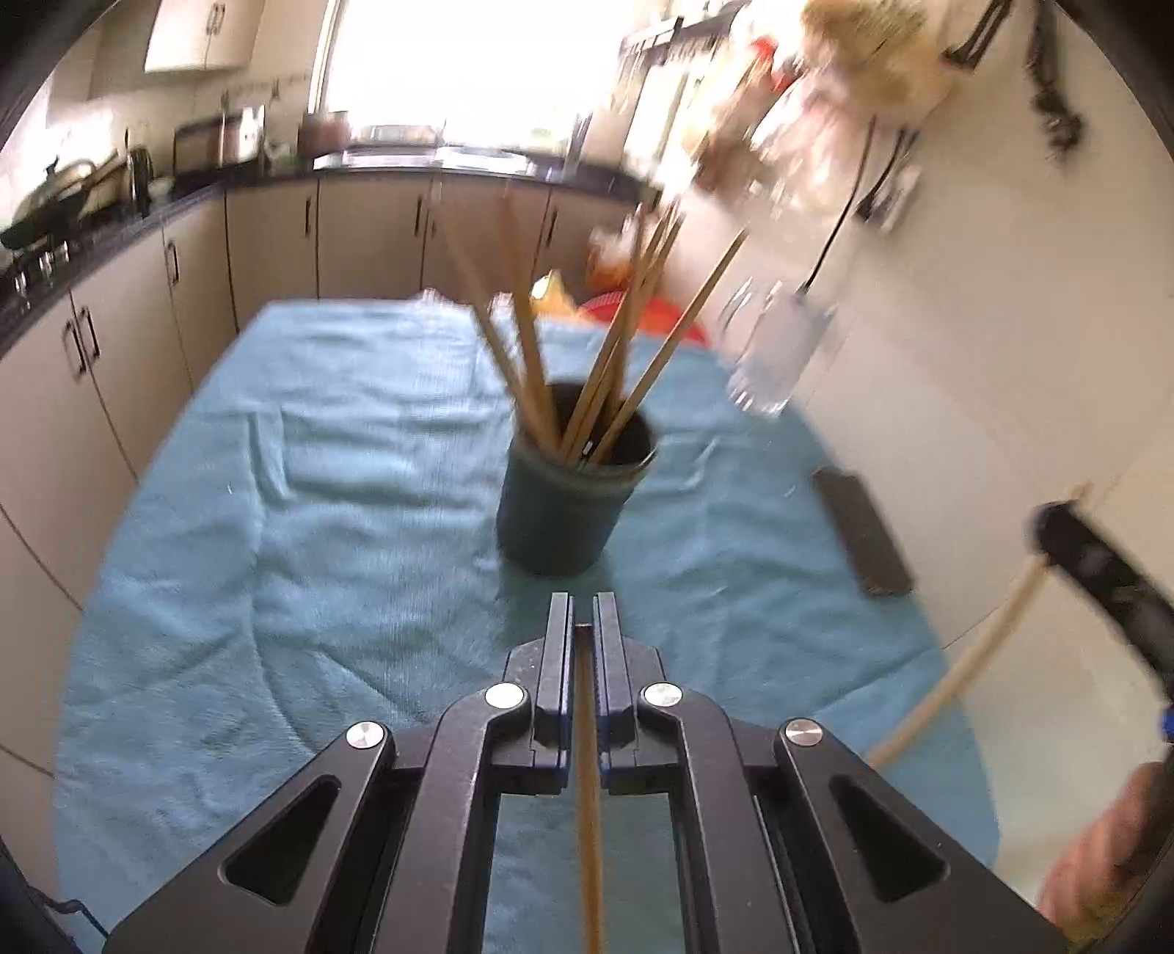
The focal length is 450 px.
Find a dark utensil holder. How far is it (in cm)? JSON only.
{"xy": [556, 511], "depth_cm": 24.4}
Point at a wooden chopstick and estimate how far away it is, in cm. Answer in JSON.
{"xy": [544, 435], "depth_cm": 23.0}
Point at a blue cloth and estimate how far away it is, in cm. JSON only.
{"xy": [303, 574], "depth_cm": 23.9}
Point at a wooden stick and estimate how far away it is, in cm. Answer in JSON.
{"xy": [687, 319], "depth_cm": 24.5}
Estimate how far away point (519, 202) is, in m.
1.176
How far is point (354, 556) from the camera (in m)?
0.260
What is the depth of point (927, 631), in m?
0.337
